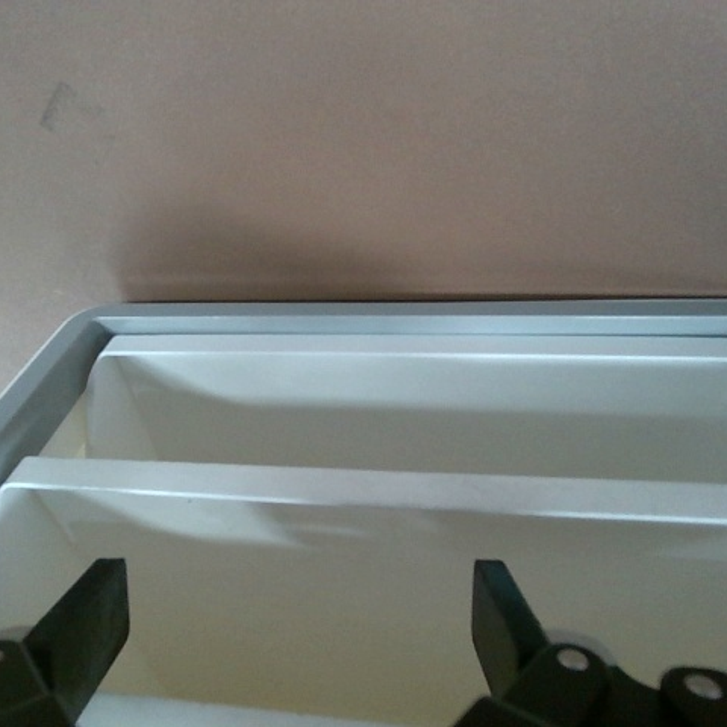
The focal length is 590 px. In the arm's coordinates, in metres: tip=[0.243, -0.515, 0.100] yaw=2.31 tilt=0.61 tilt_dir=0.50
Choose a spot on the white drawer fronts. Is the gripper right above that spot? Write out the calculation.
White drawer fronts: pixel (424, 523)
Where the gripper would land: (312, 541)
Gap right in the image ≈ 0.032 m
Gap up in the image ≈ 0.017 m
Image right, in the arm's axes = (cos(yaw), sin(yaw)) = (cos(2.31), sin(2.31)) = (-0.674, 0.739)
Image up, in the arm's axes = (-sin(yaw), cos(yaw)) = (-0.739, -0.674)
Move = gap right × image right + gap up × image up = 0.032 × (-0.674, 0.739) + 0.017 × (-0.739, -0.674) = (-0.034, 0.012) m
Target = tip + move = (0.243, -0.515) + (-0.034, 0.012) = (0.209, -0.503) m
Distance to move = √((-0.034)² + 0.012²) = 0.036 m
Lined up (within 0.02 m)? 0.036 ≥ 0.02, so no
